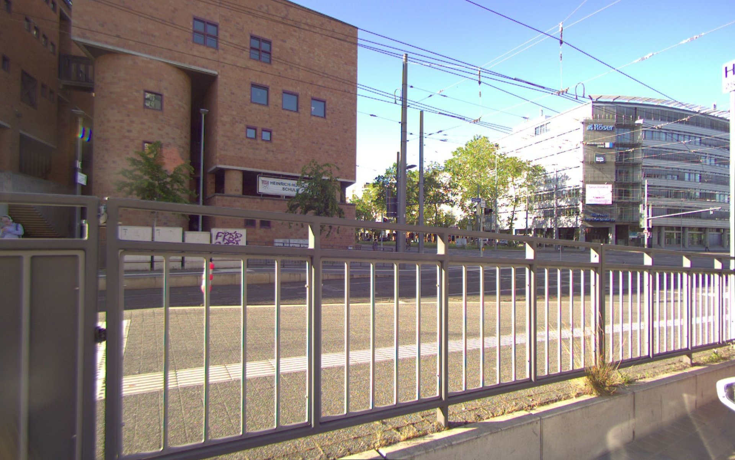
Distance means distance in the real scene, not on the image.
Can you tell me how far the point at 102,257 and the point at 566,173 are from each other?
239ft

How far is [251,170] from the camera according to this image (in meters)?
30.3

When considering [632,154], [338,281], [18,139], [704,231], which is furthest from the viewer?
[704,231]

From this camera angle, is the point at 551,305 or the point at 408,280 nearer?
the point at 551,305

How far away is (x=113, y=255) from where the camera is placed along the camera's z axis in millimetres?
11608

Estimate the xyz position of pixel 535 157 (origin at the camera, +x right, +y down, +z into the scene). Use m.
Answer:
(33.76, -14.80, 76.92)

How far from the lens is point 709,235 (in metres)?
73.4

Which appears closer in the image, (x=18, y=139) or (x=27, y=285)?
(x=27, y=285)

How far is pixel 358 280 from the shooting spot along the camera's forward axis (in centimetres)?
1174

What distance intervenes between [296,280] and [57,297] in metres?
5.65

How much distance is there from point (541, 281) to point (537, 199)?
7048 centimetres

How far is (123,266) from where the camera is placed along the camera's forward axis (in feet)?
38.6

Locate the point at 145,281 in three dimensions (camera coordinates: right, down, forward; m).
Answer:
(-5.79, 1.20, 9.71)

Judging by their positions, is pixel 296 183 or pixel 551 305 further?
pixel 296 183

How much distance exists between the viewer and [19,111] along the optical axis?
2684cm

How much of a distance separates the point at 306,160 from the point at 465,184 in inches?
1936

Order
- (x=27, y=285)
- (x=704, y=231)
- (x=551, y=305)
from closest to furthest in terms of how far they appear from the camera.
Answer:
(x=551, y=305), (x=27, y=285), (x=704, y=231)

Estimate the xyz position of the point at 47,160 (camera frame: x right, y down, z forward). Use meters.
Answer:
(-28.20, -6.09, 32.93)

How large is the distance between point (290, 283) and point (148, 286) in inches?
140

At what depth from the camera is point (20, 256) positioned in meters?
10.6

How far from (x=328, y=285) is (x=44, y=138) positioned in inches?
1284

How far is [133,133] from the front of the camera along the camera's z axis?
2504 centimetres

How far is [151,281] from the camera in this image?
9798mm
